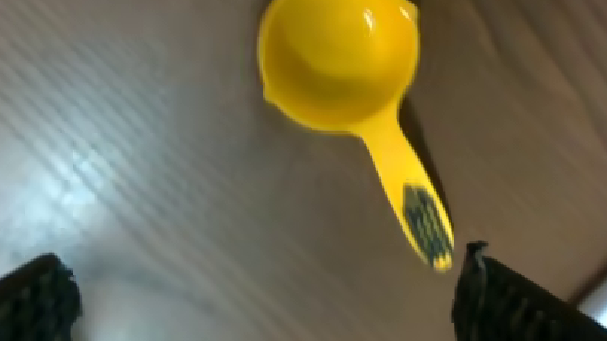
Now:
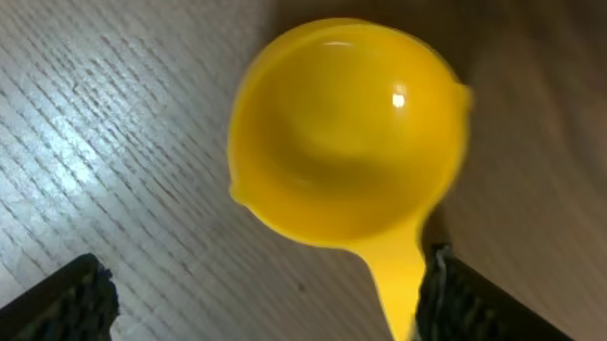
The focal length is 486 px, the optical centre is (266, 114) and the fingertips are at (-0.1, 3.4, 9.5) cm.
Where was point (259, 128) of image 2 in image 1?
[278, 53]
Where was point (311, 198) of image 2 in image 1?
[318, 100]
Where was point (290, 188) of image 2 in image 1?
[303, 93]
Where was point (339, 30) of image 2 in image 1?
out of view
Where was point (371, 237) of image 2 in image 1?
[363, 120]
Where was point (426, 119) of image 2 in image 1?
[389, 32]
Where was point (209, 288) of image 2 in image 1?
[248, 190]
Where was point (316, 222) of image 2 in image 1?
[324, 115]
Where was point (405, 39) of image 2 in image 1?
out of view
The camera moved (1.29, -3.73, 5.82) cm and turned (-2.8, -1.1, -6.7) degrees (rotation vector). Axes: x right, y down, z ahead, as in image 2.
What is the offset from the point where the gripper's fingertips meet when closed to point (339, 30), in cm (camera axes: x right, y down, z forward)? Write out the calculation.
Match in image 1: out of view, so can't triangulate
Depth by eye ≈ 12.1 cm
Right of the camera = (x − centre x) × depth ÷ focal length = (339 − 266) × 12.1 ÷ 486 = 1.8 cm
Down from the camera = (y − centre y) × depth ÷ focal length = (30 − 114) × 12.1 ÷ 486 = -2.1 cm
Offset = (right, down, depth) − fingertips = (1.8, -2.1, 12.1) − (-0.1, 3.4, 9.5) = (1.9, -5.5, 2.6) cm
Is that point where the fingertips would close? no
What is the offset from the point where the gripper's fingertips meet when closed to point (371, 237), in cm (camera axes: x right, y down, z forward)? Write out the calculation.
Match in image 1: (363, 120)
Lens distortion: small
Without the rotation = (363, 120) rotated by (2.8, 1.1, 6.7) degrees = (373, 108)
Parallax in y = 108 − 237 = -129 px
Pixels from centre = 108 − 114 = -6 px
Depth = (focal length × move down − pixels from centre × move ahead) ÷ parallax = (486 × (-3.73) − (-6) × 5.82) ÷ (-129) = (-1812.78 − (-34.92)) ÷ (-129) = -1777.86 ÷ (-129) = 13.8 cm
Right of the camera = (x − centre x) × depth ÷ focal length = (371 − 266) × 13.8 ÷ 486 = 3.0 cm
Down from the camera = (y − centre y) × depth ÷ focal length = (237 − 114) × 13.8 ÷ 486 = 3.5 cm
Offset = (right, down, depth) − fingertips = (3.0, 3.5, 13.8) − (-0.1, 3.4, 9.5) = (3.1, 0.1, 4.3) cm
Is that point where the fingertips would close? no
